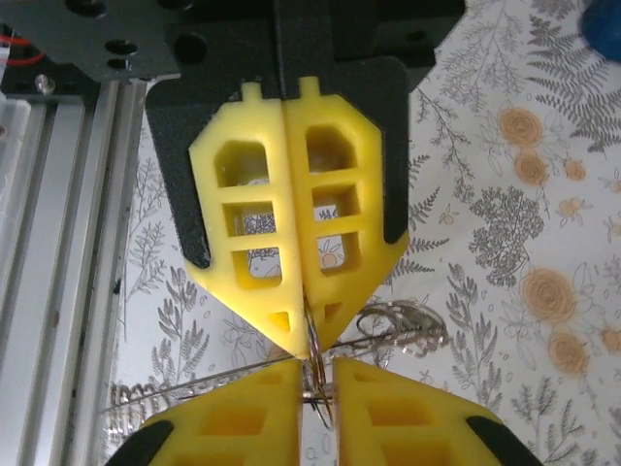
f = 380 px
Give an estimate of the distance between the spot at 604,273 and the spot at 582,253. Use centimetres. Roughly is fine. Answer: Close to 2cm.
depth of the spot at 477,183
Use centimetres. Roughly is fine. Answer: It's 31cm away.
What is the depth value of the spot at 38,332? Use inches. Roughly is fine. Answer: I'd estimate 10in.
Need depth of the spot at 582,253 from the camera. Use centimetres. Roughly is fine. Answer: The camera is 29cm from the spot at 582,253.
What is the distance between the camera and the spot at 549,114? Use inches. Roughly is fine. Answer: Approximately 13in.
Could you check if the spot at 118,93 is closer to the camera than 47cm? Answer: Yes.
